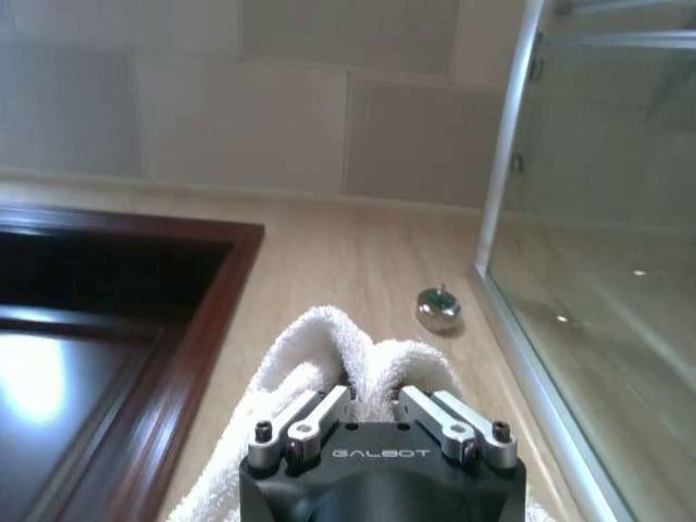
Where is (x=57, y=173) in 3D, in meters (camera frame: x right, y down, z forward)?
(-0.884, -0.211, 1.050)

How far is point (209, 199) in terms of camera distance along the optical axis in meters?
1.041

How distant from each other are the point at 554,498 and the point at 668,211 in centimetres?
29.9

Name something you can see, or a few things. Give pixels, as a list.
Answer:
- glass shower screen (608, 272)

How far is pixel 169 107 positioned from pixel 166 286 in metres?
0.417

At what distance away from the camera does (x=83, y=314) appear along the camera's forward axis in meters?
0.779

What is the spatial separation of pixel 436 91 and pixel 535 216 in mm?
456

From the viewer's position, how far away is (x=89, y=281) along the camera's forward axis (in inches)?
32.56

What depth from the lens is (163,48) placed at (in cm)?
95.2

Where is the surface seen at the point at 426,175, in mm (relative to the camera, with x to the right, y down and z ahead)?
(229, -210, 1082)

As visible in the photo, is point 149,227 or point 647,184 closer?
point 647,184

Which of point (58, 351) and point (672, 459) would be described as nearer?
point (672, 459)

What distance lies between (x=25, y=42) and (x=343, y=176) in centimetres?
88.6

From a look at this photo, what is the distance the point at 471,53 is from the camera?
97.7 cm

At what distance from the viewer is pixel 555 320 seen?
0.597 metres

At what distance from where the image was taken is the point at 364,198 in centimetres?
110.7

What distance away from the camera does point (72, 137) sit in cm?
101.8

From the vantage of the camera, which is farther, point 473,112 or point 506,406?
point 473,112
